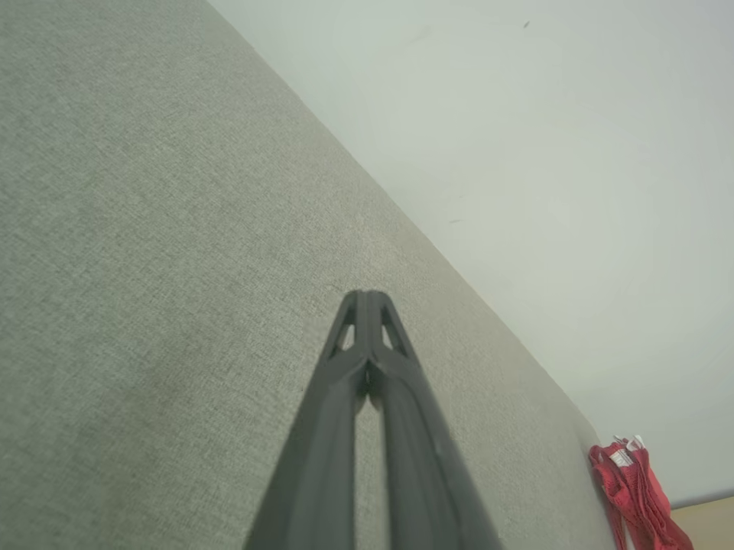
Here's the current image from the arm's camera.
distance camera to the surface at <453, 60>: 0.541 m.
the surface at <49, 289> distance from viewpoint: 0.132 m.
depth of the surface at <89, 99>: 0.188 m.
camera depth of the surface at <236, 214>: 0.223 m.
farther from viewpoint the surface at <369, 251> vs the surface at <566, 474>: The surface at <566, 474>.
spatial distance the surface at <49, 289> to the surface at <566, 474>: 0.487 m.
camera-to-surface at <654, 425> distance: 0.926 m.
